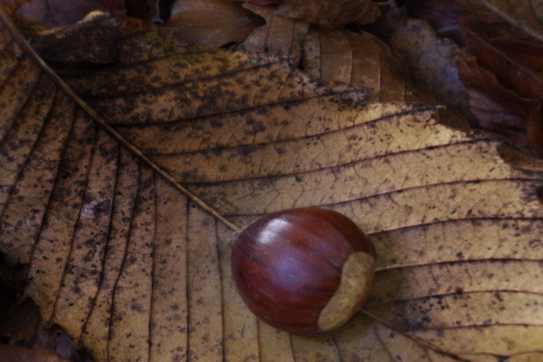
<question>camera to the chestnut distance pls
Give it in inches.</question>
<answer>About 5.6 inches from the camera.</answer>
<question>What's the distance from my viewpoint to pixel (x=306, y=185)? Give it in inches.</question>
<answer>Looks like 6.1 inches.</answer>
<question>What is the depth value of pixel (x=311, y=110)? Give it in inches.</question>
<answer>6.1 inches or so.</answer>
